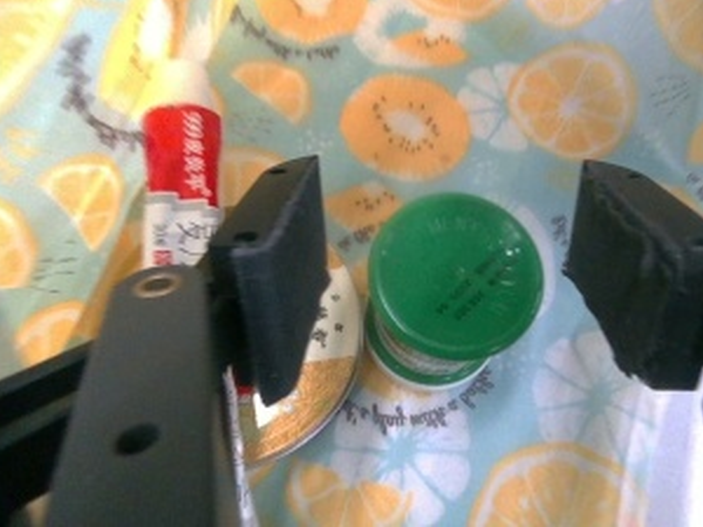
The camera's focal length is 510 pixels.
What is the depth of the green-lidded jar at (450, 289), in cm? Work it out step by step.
Physical size ≈ 3.8 cm
Edge pixels: (371, 289), (542, 289)
Size in pixels = 542 - 371 = 171 px
Depth = focal length · physical size / size in pixels = 510 · 3.8 / 171 = 11.3 cm
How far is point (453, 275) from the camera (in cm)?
11.4
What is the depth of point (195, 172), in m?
0.13
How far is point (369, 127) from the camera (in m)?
0.19
